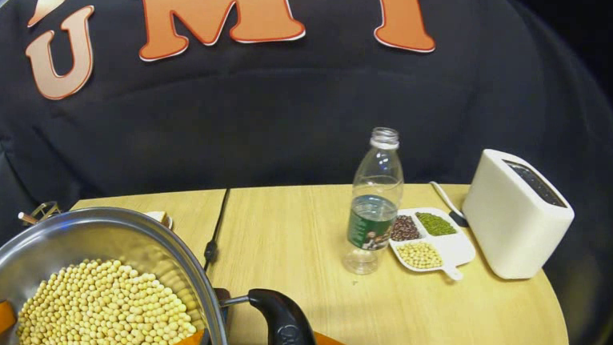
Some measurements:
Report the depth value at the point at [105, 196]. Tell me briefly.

It's 23.8 inches away.

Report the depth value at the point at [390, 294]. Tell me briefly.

It's 12.4 inches away.

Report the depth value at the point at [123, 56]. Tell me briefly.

It's 16.8 inches away.

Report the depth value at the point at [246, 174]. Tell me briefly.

It's 25.2 inches away.

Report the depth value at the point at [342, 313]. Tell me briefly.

It's 11.3 inches away.

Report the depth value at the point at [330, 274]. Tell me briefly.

It's 14.0 inches away.

